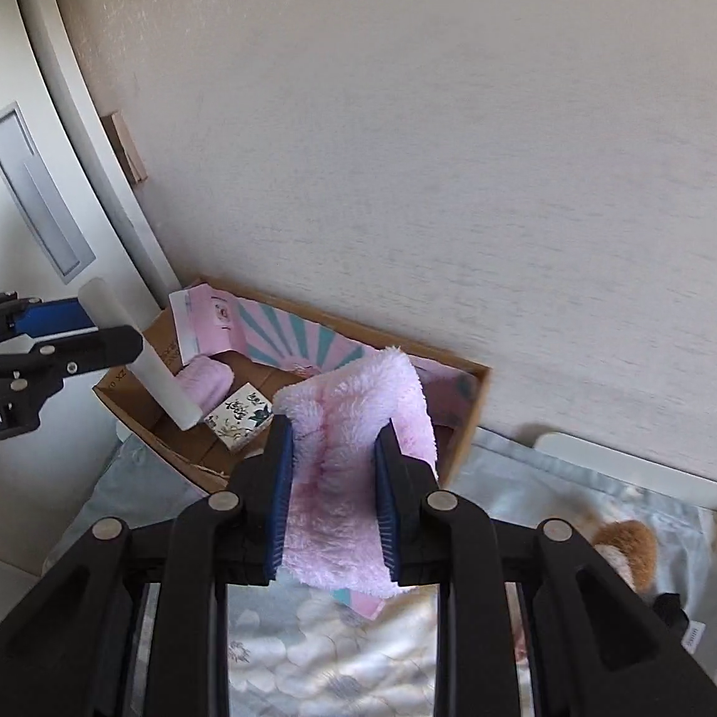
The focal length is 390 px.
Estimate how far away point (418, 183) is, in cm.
20.0
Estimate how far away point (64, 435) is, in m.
0.36
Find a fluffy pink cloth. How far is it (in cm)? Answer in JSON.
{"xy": [354, 454], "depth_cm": 11.4}
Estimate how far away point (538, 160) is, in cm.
15.5
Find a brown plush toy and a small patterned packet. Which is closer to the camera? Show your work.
Brown plush toy: at (627, 548), depth ~ 17.0 cm
Small patterned packet: at (244, 413), depth ~ 34.4 cm
Compare the depths: 17.0 < 34.4
Answer: brown plush toy
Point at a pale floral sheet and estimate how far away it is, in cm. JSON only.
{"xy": [329, 655], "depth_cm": 20.1}
